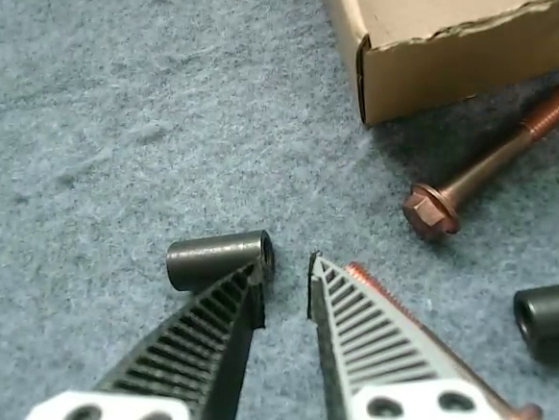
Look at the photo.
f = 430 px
- Say the depth of the cardboard box @ (462, 54). I need it in cm.
- 12.1 centimetres, roughly.
- Compute the depth of the spot at pixel (99, 261) in camera coordinates. I need it in cm.
- Depth: 17.3 centimetres.
- Measure the spot at pixel (161, 176) to the cardboard box @ (462, 54), straight line. I need it in cm.
- My estimate is 11.7 centimetres.
- Which is at less depth: the spot at pixel (60, 5) or the spot at pixel (409, 122)?
- The spot at pixel (409, 122) sits closer.
- Between the spot at pixel (245, 135) and the spot at pixel (459, 298), what's closest to the camera?
- Going with the spot at pixel (459, 298).
- Calculate the distance from the spot at pixel (103, 133) to the spot at pixel (409, 122). I need it in cm.
- My estimate is 12.7 centimetres.
- Quick check: how far is the spot at pixel (60, 5) from the spot at pixel (459, 298), in cm?
- Roughly 22.0 centimetres.
- The spot at pixel (103, 133) is how far from the camera, in cm?
- Roughly 18.7 centimetres from the viewpoint.
